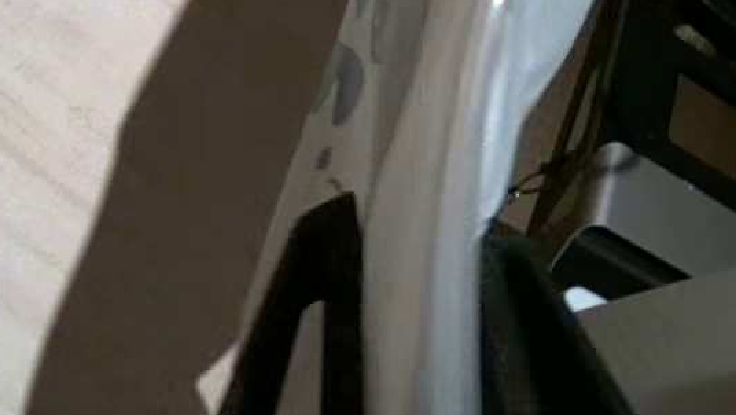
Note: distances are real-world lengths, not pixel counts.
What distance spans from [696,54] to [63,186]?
0.419 metres

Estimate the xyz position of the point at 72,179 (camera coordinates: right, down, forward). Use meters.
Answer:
(-0.076, -0.007, 0.228)

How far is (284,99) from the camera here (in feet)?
0.890

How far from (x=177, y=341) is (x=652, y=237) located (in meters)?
0.302

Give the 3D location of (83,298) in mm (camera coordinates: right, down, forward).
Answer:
(-72, 23, 220)

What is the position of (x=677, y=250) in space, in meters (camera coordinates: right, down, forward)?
(0.159, 0.023, 0.466)

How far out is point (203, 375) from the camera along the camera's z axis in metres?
0.231

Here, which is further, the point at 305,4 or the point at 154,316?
the point at 305,4

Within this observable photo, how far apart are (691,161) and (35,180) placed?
384 millimetres

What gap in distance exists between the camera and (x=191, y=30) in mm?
261

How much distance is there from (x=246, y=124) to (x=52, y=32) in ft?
0.192

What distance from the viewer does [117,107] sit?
241 mm

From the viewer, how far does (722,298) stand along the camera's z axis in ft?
1.094

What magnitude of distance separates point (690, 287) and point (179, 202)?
21.2cm

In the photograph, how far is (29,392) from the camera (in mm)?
206

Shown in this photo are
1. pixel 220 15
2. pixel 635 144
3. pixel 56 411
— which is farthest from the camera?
pixel 635 144

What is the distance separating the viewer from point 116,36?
24.8 cm

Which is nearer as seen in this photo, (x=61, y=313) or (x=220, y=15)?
(x=61, y=313)

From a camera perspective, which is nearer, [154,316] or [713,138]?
[154,316]

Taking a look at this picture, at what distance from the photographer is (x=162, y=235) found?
0.778 feet

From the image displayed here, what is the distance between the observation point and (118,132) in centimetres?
23.9

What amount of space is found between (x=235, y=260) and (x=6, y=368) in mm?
68

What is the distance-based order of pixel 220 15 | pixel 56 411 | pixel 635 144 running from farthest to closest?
pixel 635 144 → pixel 220 15 → pixel 56 411
